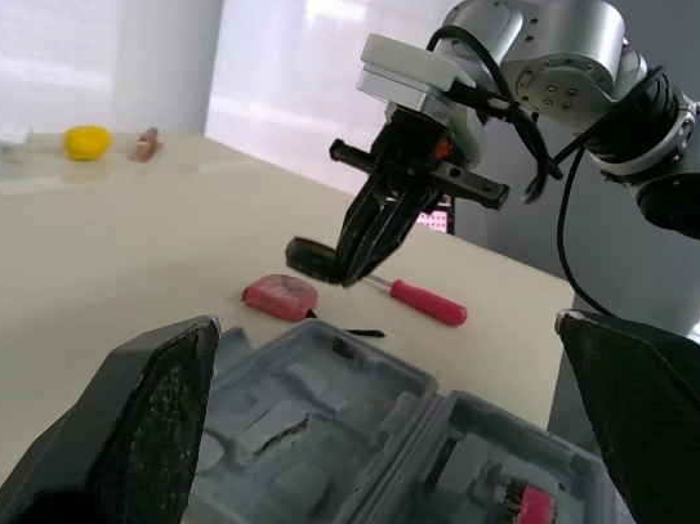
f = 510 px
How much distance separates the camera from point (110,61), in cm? 86.2cm
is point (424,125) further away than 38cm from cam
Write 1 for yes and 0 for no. 0
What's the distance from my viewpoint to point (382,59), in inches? 10.2in
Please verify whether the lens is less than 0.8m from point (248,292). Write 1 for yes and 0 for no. 1
